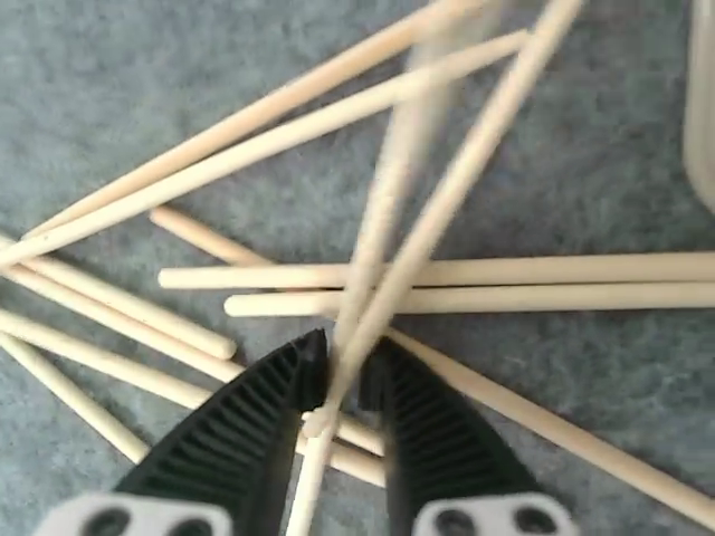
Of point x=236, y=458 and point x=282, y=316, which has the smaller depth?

Point x=236, y=458

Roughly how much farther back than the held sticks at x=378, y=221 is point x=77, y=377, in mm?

Approx. 44 mm

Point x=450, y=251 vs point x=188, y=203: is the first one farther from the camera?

No

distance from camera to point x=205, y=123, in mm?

Approx. 155 mm

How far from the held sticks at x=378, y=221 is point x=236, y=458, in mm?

Approx. 72 mm

